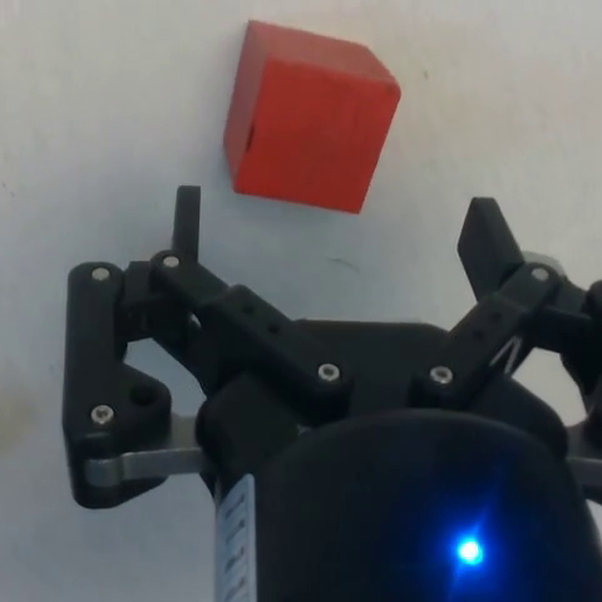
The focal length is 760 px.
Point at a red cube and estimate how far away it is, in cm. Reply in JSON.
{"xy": [309, 116], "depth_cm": 26.2}
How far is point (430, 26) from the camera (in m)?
0.301
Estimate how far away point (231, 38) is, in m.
0.295
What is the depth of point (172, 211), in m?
0.331
